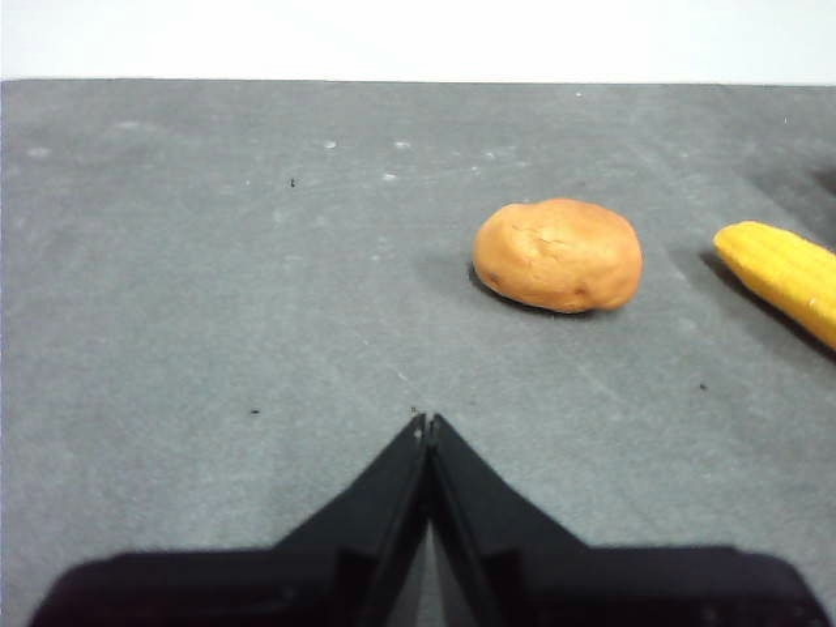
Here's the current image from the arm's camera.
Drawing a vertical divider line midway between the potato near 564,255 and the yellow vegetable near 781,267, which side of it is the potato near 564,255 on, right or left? left
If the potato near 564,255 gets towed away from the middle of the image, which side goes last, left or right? left
